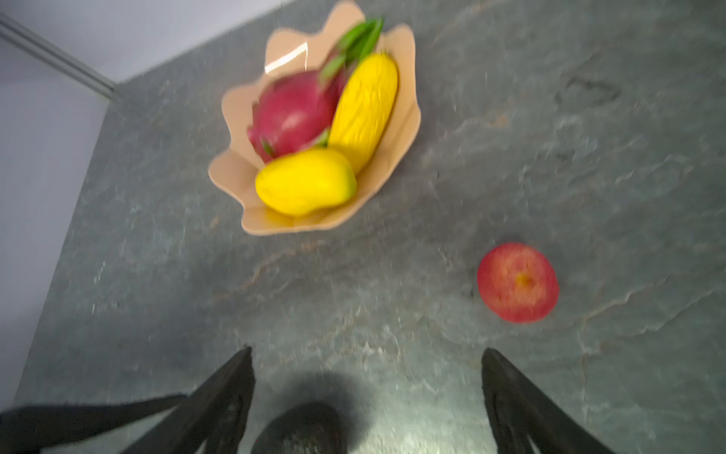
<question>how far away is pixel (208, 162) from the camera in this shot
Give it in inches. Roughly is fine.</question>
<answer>16</answer>
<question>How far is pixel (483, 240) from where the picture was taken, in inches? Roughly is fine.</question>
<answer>9</answer>
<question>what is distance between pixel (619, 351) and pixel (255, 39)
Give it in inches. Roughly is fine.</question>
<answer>24</answer>
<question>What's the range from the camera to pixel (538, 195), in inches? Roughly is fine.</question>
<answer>9</answer>
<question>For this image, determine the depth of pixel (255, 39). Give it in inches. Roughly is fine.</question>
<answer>18</answer>
